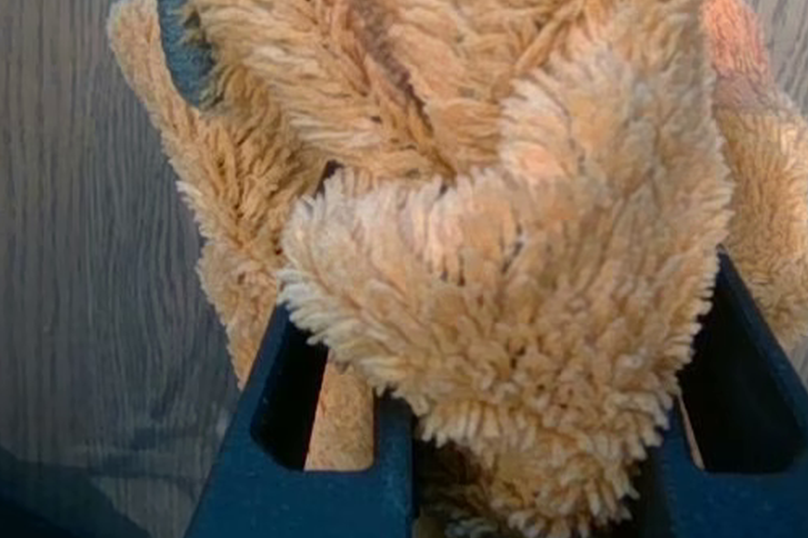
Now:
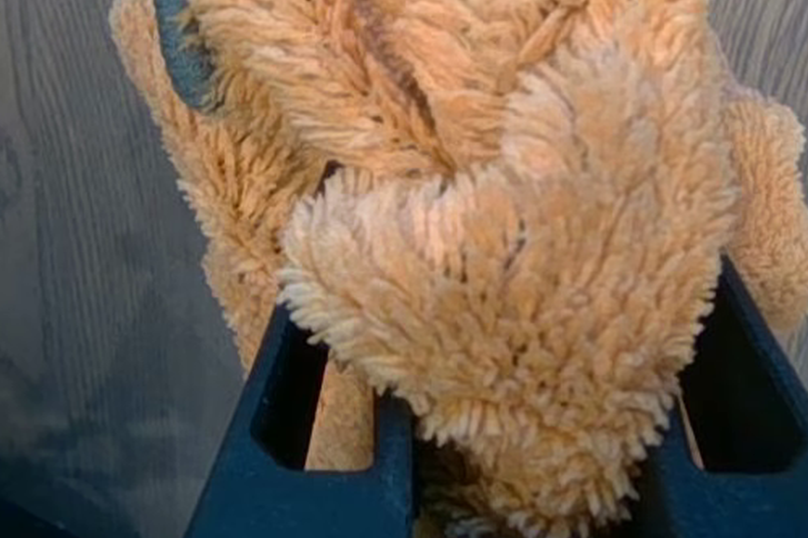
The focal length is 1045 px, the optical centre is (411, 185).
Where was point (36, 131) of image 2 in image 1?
out of view
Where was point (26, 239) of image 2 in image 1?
out of view
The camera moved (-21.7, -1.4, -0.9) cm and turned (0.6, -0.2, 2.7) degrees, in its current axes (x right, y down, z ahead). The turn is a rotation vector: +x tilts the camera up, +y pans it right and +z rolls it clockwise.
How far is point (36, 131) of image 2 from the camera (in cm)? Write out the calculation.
In image 1: out of view, so can't triangulate
Depth by eye ≈ 41.7 cm
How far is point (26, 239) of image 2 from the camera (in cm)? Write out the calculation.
In image 1: out of view, so can't triangulate
Depth by eye ≈ 43.3 cm
